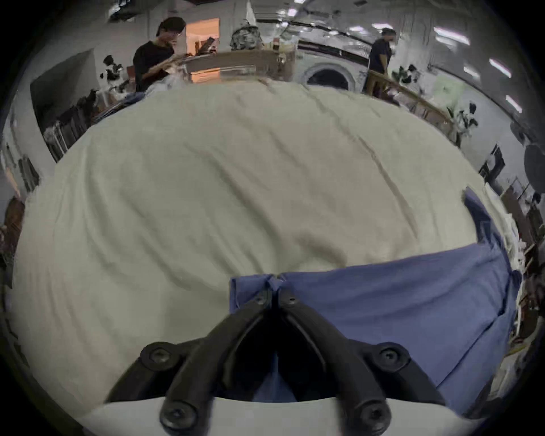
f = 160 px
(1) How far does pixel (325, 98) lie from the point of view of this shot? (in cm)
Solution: 36.9 centimetres, roughly.
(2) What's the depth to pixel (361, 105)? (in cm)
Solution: About 39.6 centimetres.
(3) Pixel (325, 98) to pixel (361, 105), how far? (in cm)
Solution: Just about 14.7 centimetres.
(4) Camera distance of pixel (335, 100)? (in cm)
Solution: Somewhere near 37.8 centimetres.
